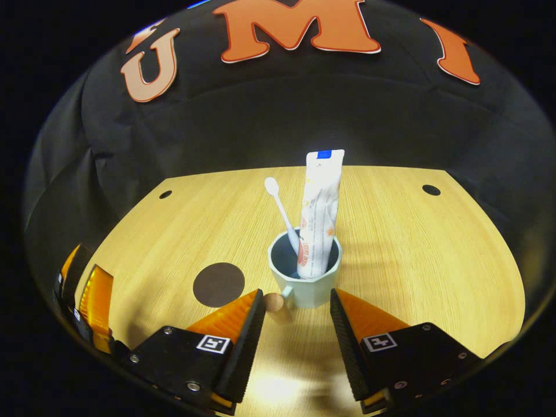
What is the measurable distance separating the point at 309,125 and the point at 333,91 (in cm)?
12.8

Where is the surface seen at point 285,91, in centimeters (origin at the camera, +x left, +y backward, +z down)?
(-1.2, -37.7, -33.0)

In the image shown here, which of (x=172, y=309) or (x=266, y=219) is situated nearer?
(x=172, y=309)

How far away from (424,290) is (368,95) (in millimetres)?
479

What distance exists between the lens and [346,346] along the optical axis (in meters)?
0.068

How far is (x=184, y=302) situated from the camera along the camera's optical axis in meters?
0.227

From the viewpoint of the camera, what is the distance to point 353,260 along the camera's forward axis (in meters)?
0.265

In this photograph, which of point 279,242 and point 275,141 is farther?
point 275,141

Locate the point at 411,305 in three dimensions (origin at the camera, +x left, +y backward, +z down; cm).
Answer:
(-17.9, -17.0, 15.1)

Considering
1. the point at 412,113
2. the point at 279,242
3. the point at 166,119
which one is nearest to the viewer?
the point at 279,242

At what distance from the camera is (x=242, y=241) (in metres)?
0.320

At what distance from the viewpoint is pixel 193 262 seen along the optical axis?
0.291 metres

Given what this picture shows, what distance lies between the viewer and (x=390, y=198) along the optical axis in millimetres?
378

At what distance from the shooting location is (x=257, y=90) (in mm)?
384

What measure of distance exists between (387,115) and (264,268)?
0.493 metres

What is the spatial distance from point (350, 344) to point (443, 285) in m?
0.251

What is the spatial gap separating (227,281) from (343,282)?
6.75 inches

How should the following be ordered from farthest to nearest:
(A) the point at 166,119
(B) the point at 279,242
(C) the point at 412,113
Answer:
(A) the point at 166,119 > (C) the point at 412,113 > (B) the point at 279,242

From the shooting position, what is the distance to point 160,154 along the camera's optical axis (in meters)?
0.570

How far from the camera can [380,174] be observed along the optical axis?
46.7 centimetres

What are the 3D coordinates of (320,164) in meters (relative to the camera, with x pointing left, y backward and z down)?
(-0.038, -0.160, -0.045)

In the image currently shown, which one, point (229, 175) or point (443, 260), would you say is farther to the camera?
point (229, 175)

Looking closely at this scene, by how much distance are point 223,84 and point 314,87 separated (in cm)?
23.7
